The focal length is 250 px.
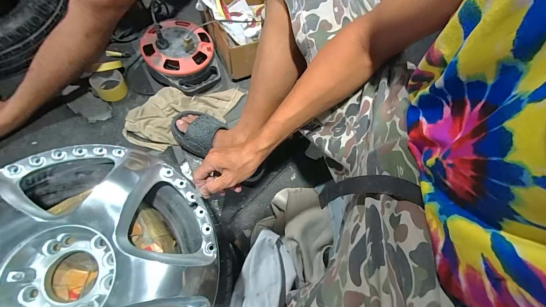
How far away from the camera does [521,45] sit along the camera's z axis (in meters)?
0.180

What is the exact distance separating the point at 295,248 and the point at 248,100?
345 millimetres

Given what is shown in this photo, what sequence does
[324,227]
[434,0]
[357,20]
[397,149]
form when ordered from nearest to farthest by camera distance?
[434,0]
[397,149]
[357,20]
[324,227]

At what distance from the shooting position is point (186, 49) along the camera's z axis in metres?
0.726

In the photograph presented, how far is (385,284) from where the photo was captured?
227mm

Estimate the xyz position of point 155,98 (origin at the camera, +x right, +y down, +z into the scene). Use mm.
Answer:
(-344, -162, 743)

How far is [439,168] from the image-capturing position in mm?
235

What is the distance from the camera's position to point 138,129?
2.313ft

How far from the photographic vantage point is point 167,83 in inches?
29.42

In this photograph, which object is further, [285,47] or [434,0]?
[285,47]

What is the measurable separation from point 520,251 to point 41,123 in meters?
0.982

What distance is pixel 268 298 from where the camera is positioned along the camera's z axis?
1.574 ft

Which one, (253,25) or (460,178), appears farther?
(253,25)

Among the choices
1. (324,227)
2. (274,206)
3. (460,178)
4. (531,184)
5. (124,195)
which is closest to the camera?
(531,184)

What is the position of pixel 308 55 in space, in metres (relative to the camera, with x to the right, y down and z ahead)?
(0.064, -0.179, 0.463)

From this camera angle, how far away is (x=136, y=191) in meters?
0.442

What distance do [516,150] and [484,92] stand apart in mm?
79

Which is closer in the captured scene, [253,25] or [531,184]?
[531,184]

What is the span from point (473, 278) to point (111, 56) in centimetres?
100.6

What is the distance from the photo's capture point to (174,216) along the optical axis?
50.3 cm

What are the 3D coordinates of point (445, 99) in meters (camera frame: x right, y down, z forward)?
(0.175, -0.055, 0.257)

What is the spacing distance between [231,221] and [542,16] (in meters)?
0.627

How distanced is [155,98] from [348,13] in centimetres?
57.7
